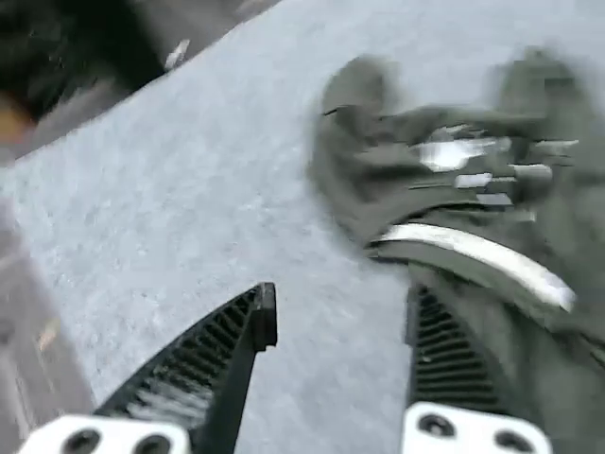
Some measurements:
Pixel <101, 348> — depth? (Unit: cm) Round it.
Approximately 31 centimetres.
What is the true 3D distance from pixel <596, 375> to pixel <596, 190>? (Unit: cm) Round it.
Estimated: 11 centimetres.
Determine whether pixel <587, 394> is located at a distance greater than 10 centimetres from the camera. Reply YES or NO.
YES
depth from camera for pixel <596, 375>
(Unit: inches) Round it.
Its depth is about 8 inches.
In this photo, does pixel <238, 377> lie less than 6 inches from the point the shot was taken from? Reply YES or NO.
YES
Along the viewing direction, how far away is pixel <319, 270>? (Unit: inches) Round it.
It's roughly 11 inches from the lens.
